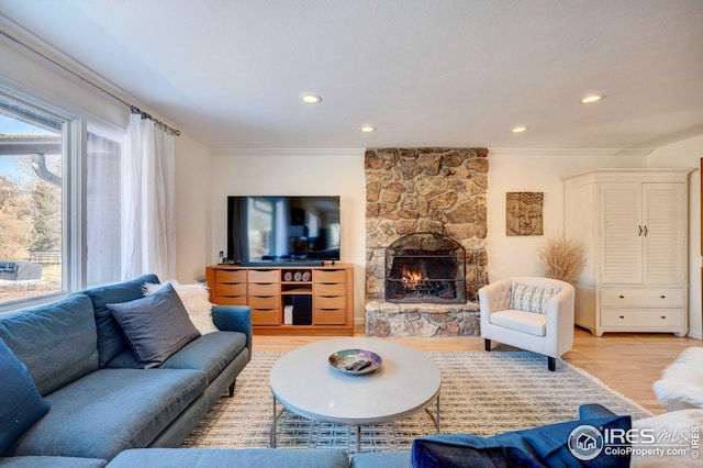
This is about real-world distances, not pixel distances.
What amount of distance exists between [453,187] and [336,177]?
5.27 feet

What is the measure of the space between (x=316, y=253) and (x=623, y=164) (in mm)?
4365

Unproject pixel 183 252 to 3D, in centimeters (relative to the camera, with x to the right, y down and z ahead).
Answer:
(-195, 21, 318)

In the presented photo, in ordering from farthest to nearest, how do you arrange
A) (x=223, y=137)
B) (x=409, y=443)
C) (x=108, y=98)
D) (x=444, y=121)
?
(x=223, y=137), (x=444, y=121), (x=108, y=98), (x=409, y=443)

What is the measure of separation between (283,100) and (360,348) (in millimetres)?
2072

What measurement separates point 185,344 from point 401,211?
9.26ft

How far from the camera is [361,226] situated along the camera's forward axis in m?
3.82

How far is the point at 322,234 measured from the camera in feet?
11.9

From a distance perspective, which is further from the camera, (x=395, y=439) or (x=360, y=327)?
(x=360, y=327)

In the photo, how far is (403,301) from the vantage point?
3.54 meters

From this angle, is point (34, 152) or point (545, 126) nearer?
point (34, 152)

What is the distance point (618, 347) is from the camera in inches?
116

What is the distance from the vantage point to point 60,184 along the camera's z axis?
1947 mm

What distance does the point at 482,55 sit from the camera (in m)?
1.72

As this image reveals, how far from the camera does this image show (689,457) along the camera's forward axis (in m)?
0.68

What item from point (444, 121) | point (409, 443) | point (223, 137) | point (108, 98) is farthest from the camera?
point (223, 137)

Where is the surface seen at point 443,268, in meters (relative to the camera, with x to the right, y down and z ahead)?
(1.24, 0.47, 3.68)

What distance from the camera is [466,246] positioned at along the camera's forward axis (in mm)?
3729

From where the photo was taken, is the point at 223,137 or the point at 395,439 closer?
the point at 395,439

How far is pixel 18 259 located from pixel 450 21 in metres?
2.92

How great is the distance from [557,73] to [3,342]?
338cm

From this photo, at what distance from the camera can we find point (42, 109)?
70.3 inches

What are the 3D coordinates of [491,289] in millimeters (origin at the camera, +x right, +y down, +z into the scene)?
(1486, 589, 2900)
